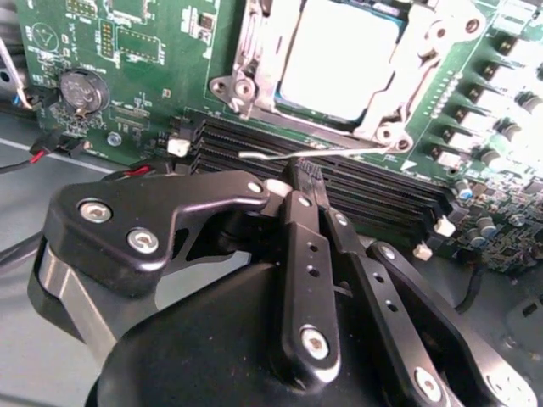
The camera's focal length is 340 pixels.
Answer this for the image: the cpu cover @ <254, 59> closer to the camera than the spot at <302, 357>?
No.
